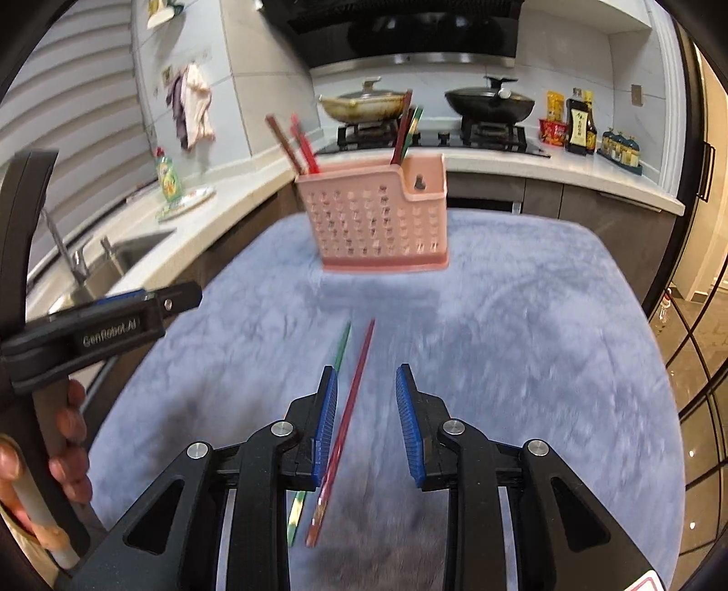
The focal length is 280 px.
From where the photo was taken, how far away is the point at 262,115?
76.2 cm

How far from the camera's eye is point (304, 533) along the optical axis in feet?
0.517

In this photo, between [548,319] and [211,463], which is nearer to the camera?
[211,463]

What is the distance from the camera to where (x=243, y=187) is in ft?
2.183

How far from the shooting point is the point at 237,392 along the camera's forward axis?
10.61 inches

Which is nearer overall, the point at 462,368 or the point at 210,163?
the point at 462,368

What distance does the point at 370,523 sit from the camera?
0.161m

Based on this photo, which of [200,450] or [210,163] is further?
[210,163]

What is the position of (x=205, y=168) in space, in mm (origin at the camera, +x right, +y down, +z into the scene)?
(-586, -502, 825)

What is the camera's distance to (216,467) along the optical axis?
0.064 m

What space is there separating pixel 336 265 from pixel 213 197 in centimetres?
52.3

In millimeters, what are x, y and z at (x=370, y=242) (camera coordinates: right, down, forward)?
(6, -83, 362)

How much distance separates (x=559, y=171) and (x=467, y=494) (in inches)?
31.68

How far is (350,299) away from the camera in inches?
13.97

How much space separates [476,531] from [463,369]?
21.8 cm

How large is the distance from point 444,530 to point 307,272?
37.2cm

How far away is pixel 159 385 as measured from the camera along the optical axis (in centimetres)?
28.6

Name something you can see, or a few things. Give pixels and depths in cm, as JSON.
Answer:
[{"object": "blue cloth", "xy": [523, 341], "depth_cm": 25.8}, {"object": "pink holder", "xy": [380, 218], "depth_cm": 33.6}]
